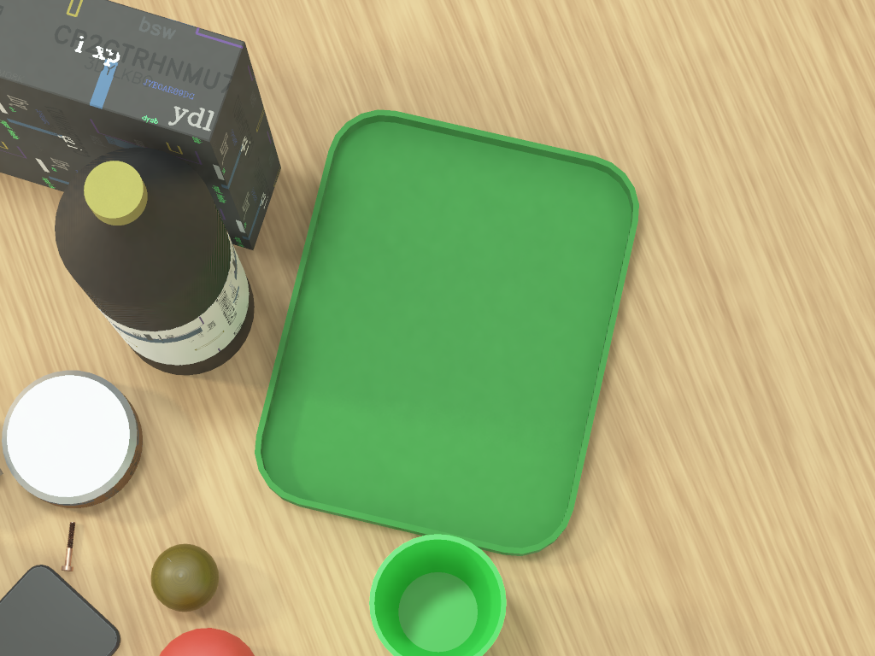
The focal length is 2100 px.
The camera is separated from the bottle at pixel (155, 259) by 1.11 m.
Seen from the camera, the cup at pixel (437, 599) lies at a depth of 1.33 m.
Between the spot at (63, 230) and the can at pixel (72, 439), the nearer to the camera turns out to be the spot at (63, 230).
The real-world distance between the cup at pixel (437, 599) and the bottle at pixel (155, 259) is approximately 0.34 m.
